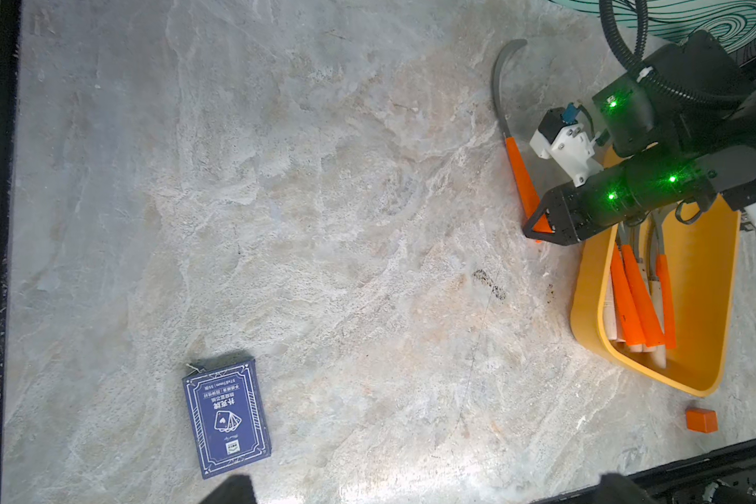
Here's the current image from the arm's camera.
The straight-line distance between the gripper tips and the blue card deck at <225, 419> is 12 in.
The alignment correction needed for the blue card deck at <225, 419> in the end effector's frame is 7 in left and 7 in down.
